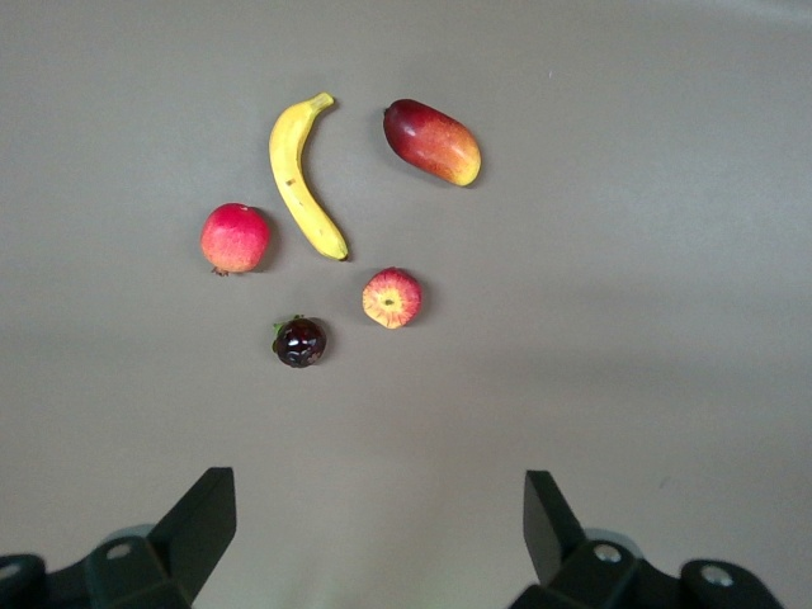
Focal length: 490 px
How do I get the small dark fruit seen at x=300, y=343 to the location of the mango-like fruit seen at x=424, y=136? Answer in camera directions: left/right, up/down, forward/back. right: 0.144 m, up: 0.225 m and back: 0.052 m
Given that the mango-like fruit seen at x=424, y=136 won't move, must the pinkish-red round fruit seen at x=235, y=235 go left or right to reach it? right
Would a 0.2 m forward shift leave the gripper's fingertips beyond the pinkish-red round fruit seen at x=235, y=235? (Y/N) N
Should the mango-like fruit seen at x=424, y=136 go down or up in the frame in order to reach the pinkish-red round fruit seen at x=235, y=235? down
